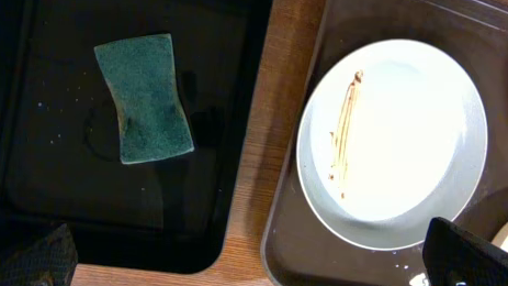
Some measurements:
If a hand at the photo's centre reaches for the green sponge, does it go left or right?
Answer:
Left.
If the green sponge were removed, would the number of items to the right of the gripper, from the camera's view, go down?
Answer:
No.
